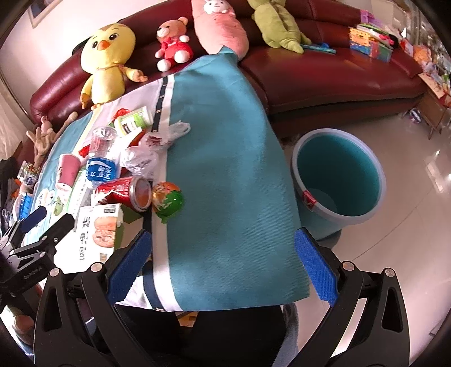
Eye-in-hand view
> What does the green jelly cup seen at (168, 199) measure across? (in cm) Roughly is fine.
5 cm
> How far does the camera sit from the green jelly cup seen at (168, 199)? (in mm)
234 mm
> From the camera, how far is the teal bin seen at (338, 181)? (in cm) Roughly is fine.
43 cm
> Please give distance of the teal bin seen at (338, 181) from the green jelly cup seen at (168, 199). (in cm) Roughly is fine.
46 cm
